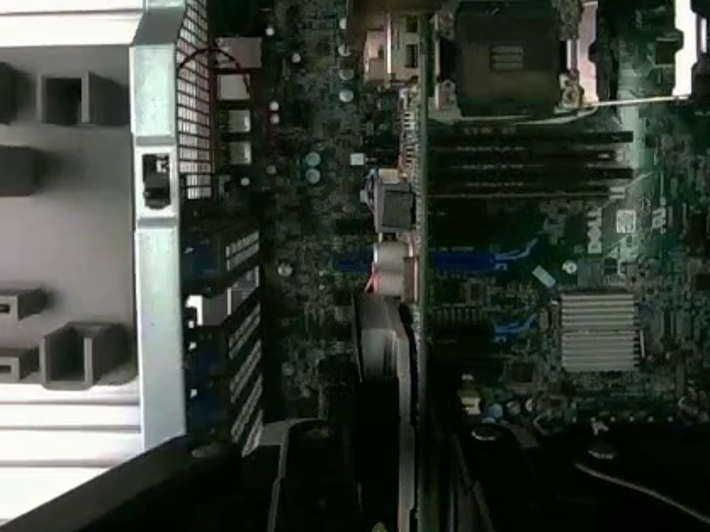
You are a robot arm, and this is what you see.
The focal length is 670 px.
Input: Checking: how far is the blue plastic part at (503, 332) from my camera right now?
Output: 38.4 cm.
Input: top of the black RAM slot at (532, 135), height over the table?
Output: 1.6 cm.
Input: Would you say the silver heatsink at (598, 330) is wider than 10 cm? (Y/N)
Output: N.
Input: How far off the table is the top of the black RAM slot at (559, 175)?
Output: 1.6 cm.
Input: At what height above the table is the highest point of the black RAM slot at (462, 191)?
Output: 1.6 cm.
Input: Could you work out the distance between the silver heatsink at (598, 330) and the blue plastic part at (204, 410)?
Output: 22.4 cm.
